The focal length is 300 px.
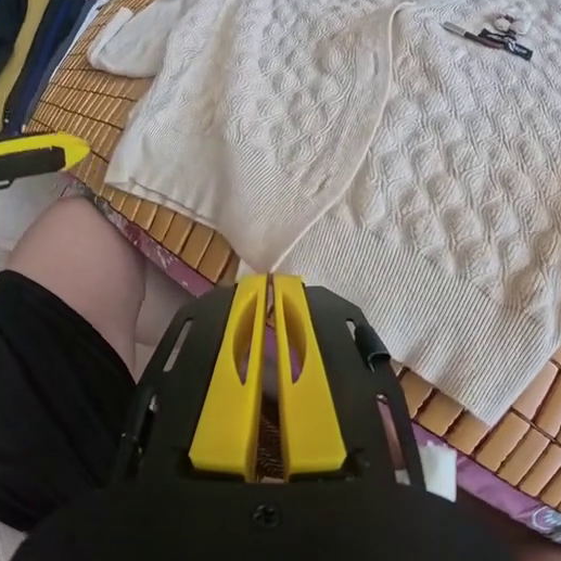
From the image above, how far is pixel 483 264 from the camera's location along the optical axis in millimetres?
175

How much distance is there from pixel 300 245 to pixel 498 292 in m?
0.14

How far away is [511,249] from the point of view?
170mm

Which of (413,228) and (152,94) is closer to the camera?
(413,228)

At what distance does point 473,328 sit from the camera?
0.564 feet

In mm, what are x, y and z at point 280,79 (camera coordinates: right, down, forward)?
(2, -185, 247)

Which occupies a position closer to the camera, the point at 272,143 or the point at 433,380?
the point at 433,380

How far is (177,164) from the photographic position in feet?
0.88

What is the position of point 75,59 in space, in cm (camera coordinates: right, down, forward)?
(-42.2, -46.0, 44.4)

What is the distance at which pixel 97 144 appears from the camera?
0.33m

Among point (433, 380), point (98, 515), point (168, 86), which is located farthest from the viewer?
point (168, 86)

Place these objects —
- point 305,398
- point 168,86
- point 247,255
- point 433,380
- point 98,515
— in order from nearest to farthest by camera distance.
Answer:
point 98,515, point 305,398, point 433,380, point 247,255, point 168,86

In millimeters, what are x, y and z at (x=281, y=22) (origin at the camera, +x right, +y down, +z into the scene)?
(4, -283, 265)

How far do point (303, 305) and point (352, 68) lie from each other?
0.24 m

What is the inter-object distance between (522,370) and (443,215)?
11.5 cm

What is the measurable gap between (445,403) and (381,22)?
1.115 feet

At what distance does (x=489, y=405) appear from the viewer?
0.16 meters

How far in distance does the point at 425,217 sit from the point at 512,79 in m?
0.17

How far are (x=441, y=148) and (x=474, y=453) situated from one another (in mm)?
223

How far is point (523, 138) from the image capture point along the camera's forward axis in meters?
0.18

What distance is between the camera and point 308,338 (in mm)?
87

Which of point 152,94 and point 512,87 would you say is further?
point 152,94

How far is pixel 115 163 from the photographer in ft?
0.96
